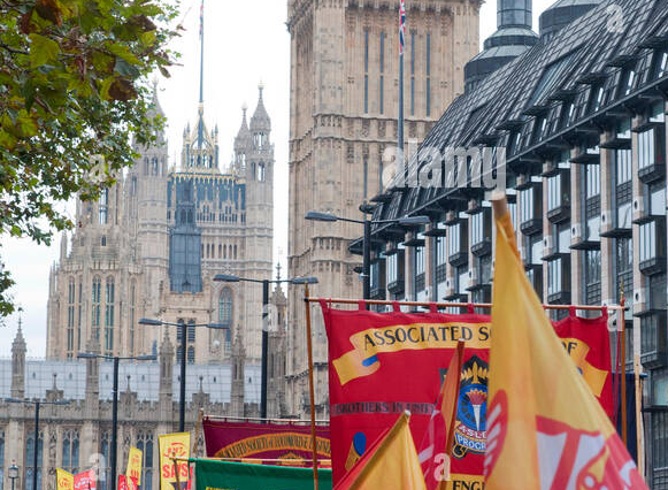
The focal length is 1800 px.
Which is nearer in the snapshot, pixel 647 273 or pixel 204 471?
pixel 204 471

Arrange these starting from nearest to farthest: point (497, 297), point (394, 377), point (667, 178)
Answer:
point (497, 297) < point (394, 377) < point (667, 178)

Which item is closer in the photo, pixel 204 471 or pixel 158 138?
pixel 204 471

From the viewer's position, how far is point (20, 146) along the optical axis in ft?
66.4

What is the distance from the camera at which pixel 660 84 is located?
60.3 metres

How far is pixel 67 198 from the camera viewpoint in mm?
27874

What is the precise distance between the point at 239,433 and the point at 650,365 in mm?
47255

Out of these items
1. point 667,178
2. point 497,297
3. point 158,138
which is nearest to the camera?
point 497,297

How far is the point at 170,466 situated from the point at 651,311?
33297 millimetres

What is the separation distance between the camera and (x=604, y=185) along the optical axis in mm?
68224

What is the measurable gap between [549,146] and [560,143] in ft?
3.92

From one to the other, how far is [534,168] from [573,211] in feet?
16.9

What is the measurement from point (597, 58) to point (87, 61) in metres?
65.9

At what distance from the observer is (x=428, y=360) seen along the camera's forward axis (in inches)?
491

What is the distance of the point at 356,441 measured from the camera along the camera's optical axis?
11.9 m

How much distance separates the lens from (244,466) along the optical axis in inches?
555

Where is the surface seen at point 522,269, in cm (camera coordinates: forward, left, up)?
(472, -50, -7)

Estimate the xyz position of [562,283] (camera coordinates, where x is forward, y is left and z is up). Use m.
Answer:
(72.90, -9.33, -1.58)

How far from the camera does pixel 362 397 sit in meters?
12.1

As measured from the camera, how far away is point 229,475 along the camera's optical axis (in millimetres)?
14153

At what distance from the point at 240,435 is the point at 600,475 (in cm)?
1396

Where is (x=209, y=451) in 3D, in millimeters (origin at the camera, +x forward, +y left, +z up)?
(18073, 1235, -2061)

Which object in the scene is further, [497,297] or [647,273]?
[647,273]
